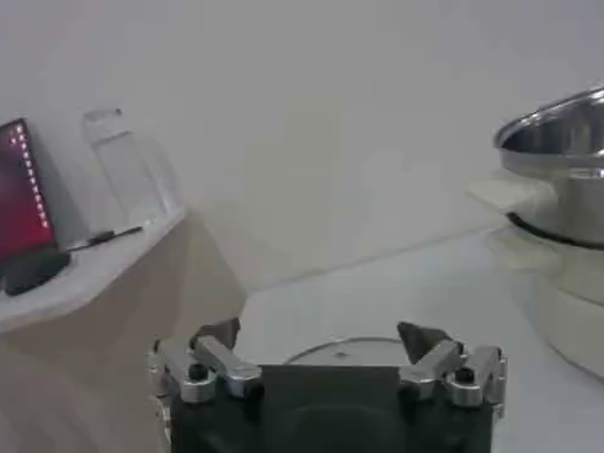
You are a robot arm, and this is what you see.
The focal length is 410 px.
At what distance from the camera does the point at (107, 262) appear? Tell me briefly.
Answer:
About 0.561 metres from the camera.
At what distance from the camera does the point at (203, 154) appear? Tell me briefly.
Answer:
About 0.754 metres from the camera.
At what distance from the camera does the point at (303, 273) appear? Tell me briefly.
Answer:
About 0.799 metres from the camera.
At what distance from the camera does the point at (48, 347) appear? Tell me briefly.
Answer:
About 0.913 metres from the camera.
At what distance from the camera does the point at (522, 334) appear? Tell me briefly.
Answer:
About 0.463 metres from the camera.
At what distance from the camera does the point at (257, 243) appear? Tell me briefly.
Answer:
About 0.793 metres from the camera.
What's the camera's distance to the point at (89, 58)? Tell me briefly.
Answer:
0.728 metres, roughly.
